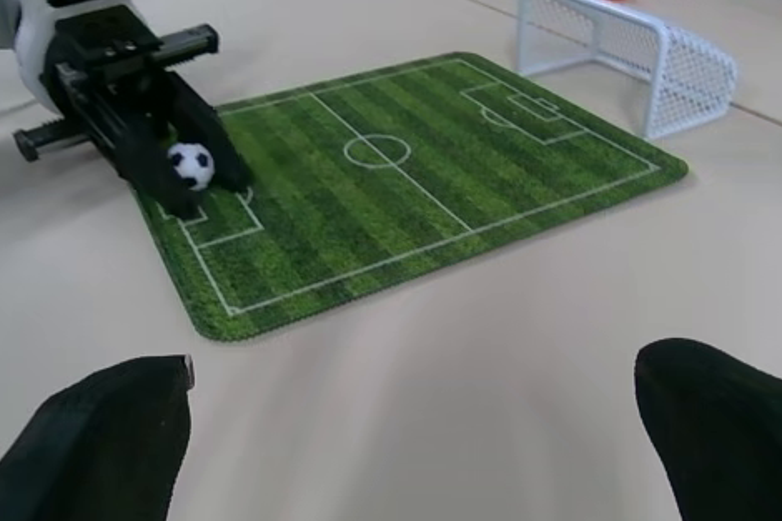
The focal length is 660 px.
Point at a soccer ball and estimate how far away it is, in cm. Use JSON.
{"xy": [190, 160], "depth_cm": 29.0}
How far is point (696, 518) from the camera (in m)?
0.086
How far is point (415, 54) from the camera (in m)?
0.430
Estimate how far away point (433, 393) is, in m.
0.205
